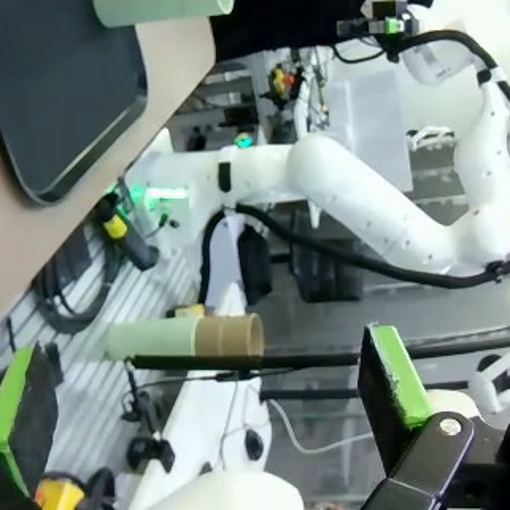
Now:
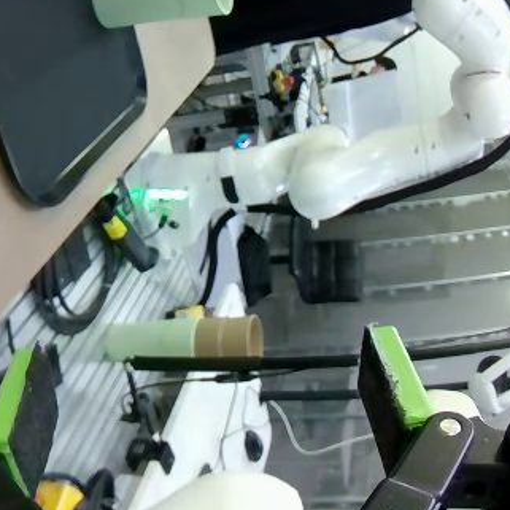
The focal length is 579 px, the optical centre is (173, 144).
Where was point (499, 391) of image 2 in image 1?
[499, 390]
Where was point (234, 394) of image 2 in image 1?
[234, 393]
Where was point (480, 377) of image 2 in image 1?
[480, 376]
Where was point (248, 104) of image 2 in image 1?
[248, 103]
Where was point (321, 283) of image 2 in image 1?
[321, 282]
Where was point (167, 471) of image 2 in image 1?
[168, 469]
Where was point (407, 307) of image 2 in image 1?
[407, 306]
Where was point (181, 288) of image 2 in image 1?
[182, 287]
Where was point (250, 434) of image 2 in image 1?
[250, 433]
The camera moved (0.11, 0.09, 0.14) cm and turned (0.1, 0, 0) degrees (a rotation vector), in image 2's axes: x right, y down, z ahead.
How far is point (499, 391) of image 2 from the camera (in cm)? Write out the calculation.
In image 1: (499, 390)
Lens distortion: too large to triangulate
Depth by eye ≈ 119.1 cm
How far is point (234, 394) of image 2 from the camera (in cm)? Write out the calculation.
In image 1: (234, 393)
Lens distortion: too large to triangulate
Depth by eye ≈ 128.0 cm
